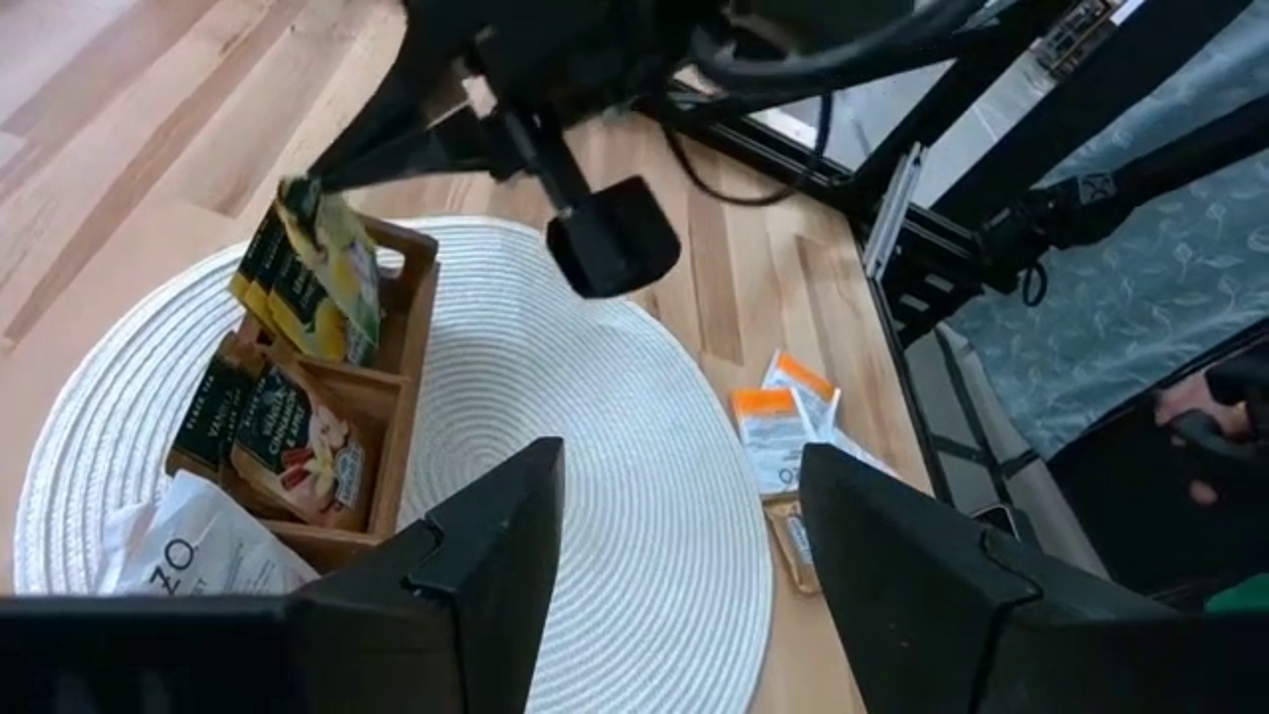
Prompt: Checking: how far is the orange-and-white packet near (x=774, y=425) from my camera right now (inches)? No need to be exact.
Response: It's roughly 19 in from the lens.

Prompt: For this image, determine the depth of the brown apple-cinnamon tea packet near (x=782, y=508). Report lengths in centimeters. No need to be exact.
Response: Roughly 43 cm from the viewpoint.

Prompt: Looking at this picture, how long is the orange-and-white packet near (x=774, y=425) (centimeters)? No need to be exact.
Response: Estimated 8 cm.

